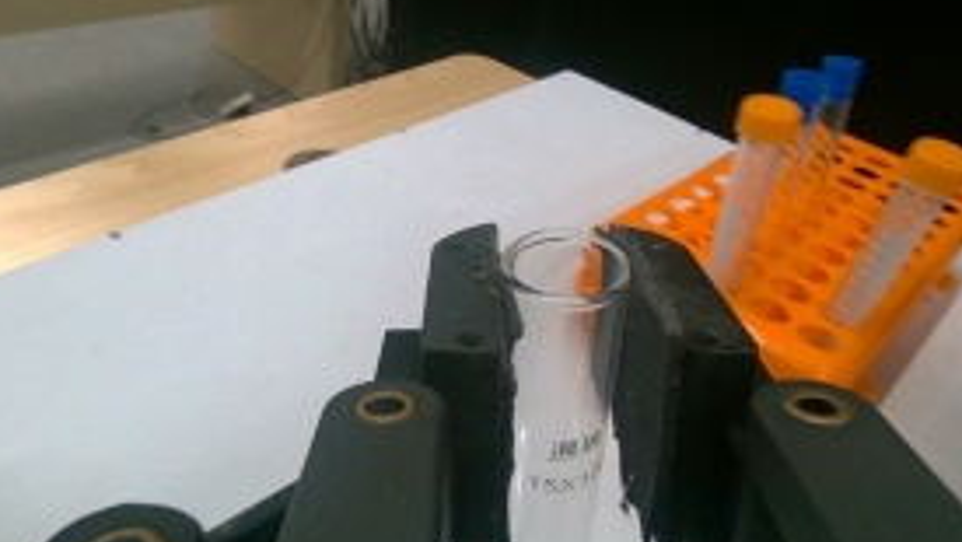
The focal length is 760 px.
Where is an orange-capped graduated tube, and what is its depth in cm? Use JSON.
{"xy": [935, 166], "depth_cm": 26.1}
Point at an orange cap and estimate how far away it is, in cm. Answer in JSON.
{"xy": [767, 120], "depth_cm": 27.4}
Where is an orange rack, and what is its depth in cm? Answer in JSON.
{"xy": [802, 253], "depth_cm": 35.4}
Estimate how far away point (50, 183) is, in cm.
43.6
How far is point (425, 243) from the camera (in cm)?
40.4
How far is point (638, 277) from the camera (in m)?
0.09
